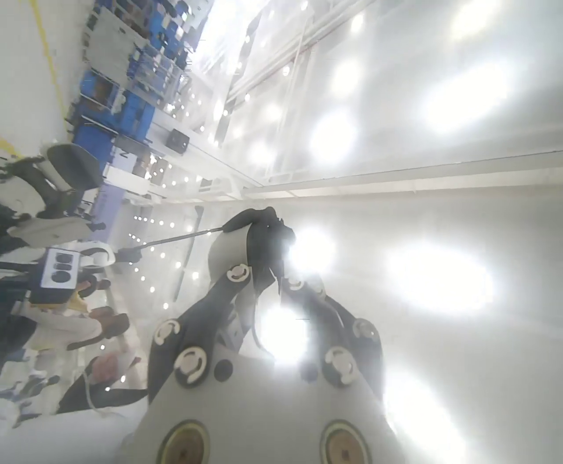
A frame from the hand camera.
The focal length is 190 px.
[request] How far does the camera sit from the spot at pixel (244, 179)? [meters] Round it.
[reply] 6.41
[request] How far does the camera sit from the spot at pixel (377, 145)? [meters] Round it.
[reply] 3.84
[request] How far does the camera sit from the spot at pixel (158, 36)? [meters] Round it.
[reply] 4.11
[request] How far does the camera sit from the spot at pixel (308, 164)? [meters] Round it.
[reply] 4.77
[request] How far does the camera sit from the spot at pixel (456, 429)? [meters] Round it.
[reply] 2.54
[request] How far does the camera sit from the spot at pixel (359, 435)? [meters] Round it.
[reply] 0.05
